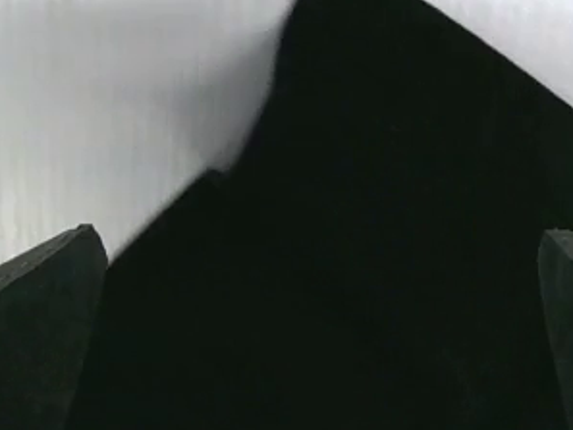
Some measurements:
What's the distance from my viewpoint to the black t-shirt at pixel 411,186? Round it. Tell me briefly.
Somewhere near 0.25 meters.

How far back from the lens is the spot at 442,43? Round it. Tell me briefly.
0.23 meters, roughly.

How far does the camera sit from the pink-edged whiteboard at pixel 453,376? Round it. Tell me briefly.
I can't find the pink-edged whiteboard in this picture.

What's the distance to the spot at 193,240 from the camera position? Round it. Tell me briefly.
Somewhere near 0.24 meters.

